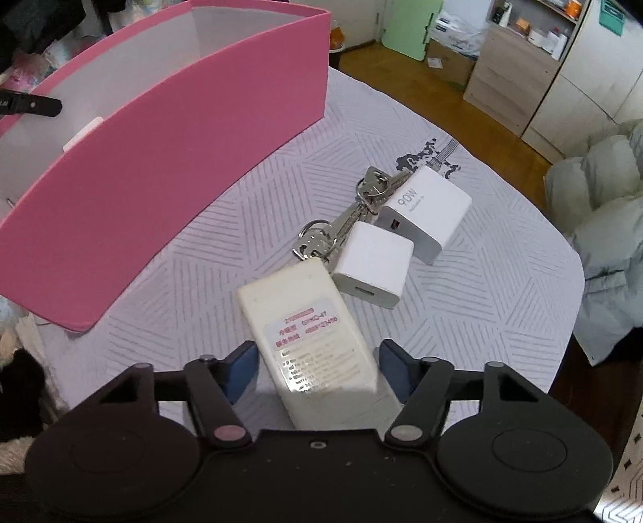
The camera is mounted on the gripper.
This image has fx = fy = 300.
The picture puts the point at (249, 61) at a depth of 14.7 cm.
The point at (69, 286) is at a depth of 13.5 cm.
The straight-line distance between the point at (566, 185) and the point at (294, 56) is 82.8 cm.
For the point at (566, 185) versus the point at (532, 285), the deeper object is the point at (566, 185).
